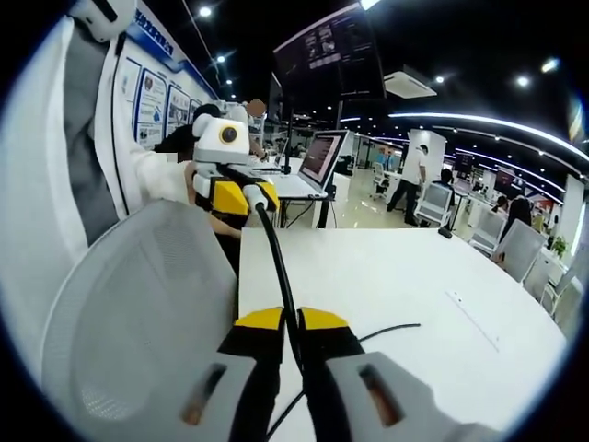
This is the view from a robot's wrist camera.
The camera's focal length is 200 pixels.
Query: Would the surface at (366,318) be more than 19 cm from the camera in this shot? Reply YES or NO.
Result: YES
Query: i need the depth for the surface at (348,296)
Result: Around 42.5 cm
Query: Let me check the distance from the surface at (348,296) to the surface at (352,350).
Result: Around 39.9 cm
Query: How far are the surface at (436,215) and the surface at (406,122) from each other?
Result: Around 417.1 cm
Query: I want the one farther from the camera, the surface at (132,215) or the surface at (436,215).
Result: The surface at (436,215)
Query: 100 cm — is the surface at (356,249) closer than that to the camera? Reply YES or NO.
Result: YES
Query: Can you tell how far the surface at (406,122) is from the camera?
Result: Around 470.7 cm
